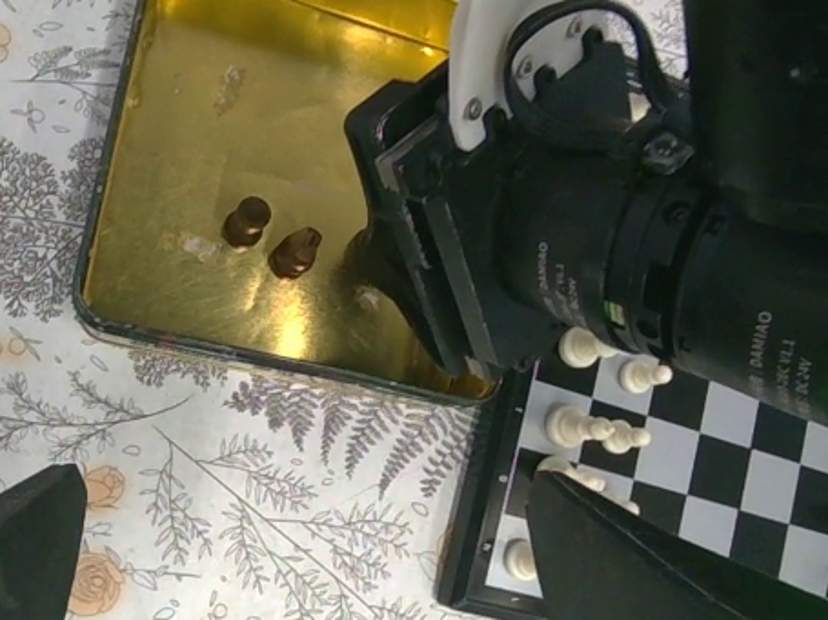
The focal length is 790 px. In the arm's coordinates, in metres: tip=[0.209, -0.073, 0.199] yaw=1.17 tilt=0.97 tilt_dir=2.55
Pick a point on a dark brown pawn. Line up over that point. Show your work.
Dark brown pawn: at (292, 259)
Spot straight below the gripper: (195, 461)
Gap right in the image: about 0.036 m
Gap up in the image: about 0.085 m
Image right, in the arm's axes = (cos(yaw), sin(yaw)) = (cos(1.17), sin(1.17)) = (0.390, 0.921)
Image up, in the arm's axes = (-sin(yaw), cos(yaw)) = (-0.921, 0.390)
Move = gap right * image right + gap up * image up = 0.036 * (0.390, 0.921) + 0.085 * (-0.921, 0.390) = (-0.064, 0.066) m
Target = tip + move = (0.209, -0.073) + (-0.064, 0.066) = (0.145, -0.007) m
Length of the move = sqrt((-0.064)^2 + 0.066^2) = 0.092 m
Lined up to begin with (within 0.02 m)? 0.092 >= 0.02, so no
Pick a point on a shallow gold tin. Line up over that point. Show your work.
Shallow gold tin: at (275, 31)
Spot straight below the gripper: (195, 461)
Gap right in the image: about 0.032 m
Gap up in the image: about 0.192 m
Image right, in the arm's axes = (cos(yaw), sin(yaw)) = (cos(1.17), sin(1.17)) = (0.390, 0.921)
Image up, in the arm's axes = (-sin(yaw), cos(yaw)) = (-0.921, 0.390)
Move = gap right * image right + gap up * image up = 0.032 * (0.390, 0.921) + 0.192 * (-0.921, 0.390) = (-0.164, 0.104) m
Target = tip + move = (0.209, -0.073) + (-0.164, 0.104) = (0.045, 0.031) m
Length of the move = sqrt((-0.164)^2 + 0.104^2) = 0.194 m
Lined up to begin with (within 0.02 m)? 0.194 >= 0.02, so no
